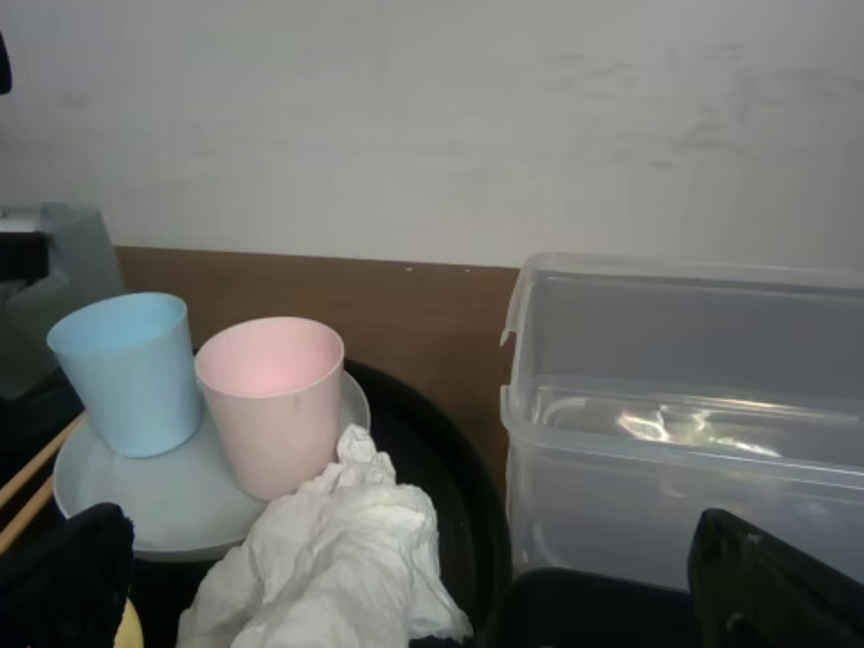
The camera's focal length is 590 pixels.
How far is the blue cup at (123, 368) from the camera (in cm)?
36.6
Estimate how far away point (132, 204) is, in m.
0.691
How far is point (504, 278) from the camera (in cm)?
60.2
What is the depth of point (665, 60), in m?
0.502
